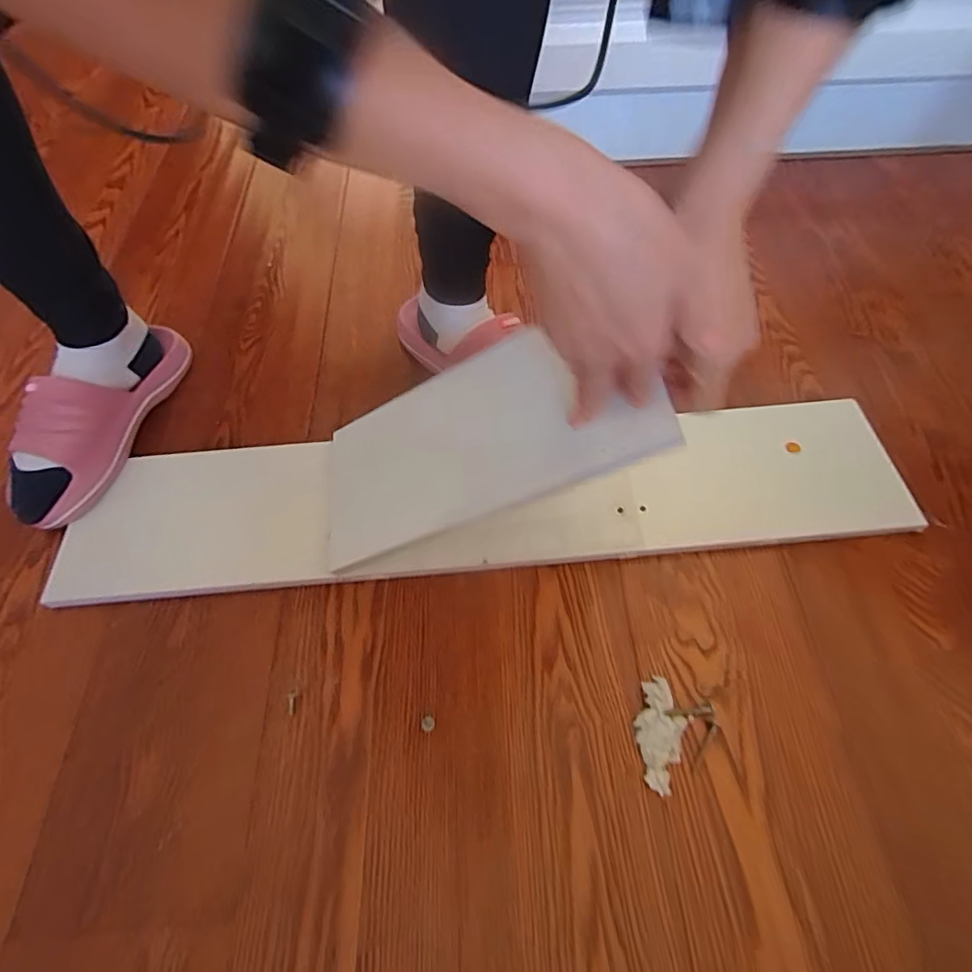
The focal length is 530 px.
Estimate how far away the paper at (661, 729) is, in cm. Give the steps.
Edge pixels: (667, 680), (646, 784)
Actual size ≈ 7.9 cm
Apparent size = √((667 - 646)² + (784 - 680)²) = 106 px
Distance from the camera = focal length × actual size / apparent size = 530 × 7.9 / 106 = 39.5 cm
